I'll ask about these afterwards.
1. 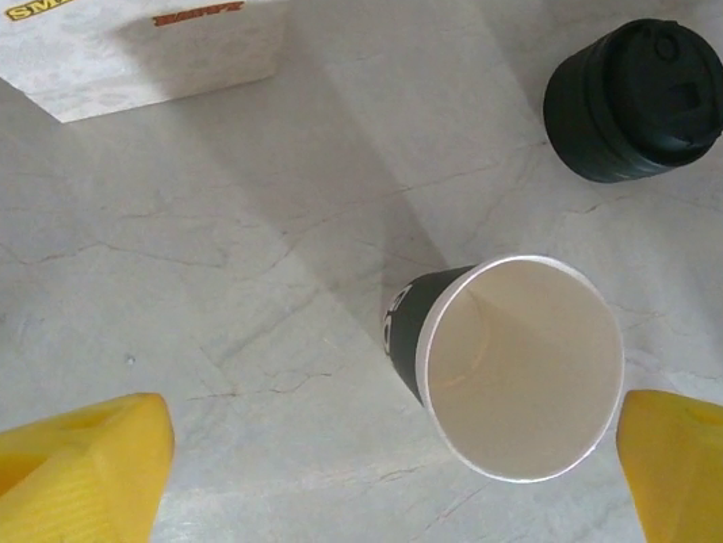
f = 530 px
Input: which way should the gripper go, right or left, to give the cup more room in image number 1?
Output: left
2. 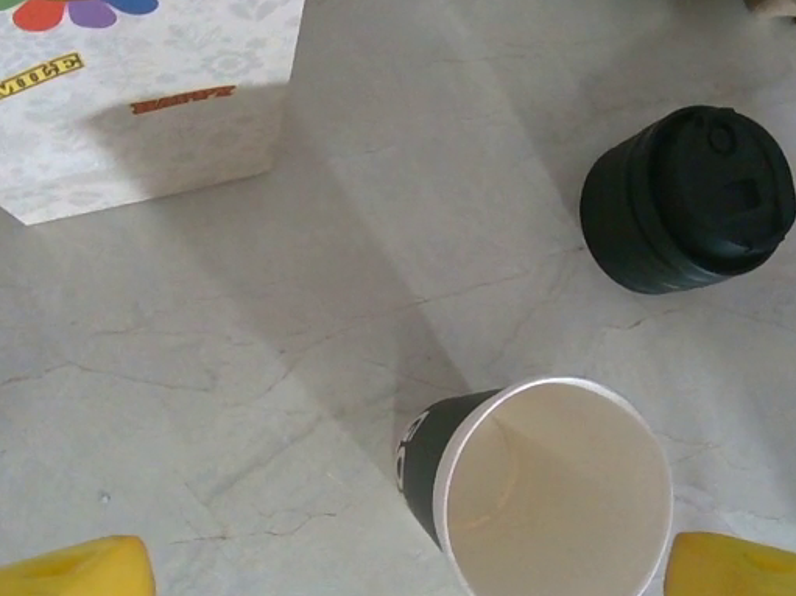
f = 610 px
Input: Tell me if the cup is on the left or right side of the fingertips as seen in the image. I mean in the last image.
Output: right
